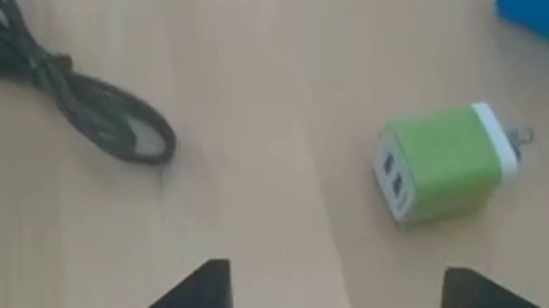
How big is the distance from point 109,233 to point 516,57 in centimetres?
19.0

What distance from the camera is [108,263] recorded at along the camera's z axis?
8.26 inches

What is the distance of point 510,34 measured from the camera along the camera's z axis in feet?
0.923

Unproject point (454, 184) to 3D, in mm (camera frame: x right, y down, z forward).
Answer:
(60, 11, 204)

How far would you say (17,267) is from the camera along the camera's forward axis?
0.678ft

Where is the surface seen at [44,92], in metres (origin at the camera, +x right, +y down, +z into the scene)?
(-0.090, -0.023, 0.245)

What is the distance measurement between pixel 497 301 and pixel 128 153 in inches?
6.44

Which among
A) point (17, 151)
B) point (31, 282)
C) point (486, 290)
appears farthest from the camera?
point (17, 151)

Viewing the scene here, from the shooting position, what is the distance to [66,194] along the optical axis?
8.77 inches

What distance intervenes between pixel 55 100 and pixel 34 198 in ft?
0.122

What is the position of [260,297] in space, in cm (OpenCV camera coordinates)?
(-0.5, 4.9, 20.7)

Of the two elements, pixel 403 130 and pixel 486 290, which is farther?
pixel 403 130

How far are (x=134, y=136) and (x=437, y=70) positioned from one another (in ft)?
0.429

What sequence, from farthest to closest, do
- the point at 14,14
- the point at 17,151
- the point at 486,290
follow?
the point at 14,14 > the point at 17,151 > the point at 486,290

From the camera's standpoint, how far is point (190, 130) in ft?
0.792

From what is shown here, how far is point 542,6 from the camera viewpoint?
0.265 m

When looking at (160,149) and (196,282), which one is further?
(160,149)

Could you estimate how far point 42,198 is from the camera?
0.725 feet

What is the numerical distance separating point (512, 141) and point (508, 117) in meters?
0.042

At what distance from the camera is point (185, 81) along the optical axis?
25.3 cm

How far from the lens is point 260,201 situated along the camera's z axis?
0.744 ft

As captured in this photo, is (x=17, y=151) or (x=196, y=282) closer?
(x=196, y=282)

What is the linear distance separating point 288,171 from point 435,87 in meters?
0.077
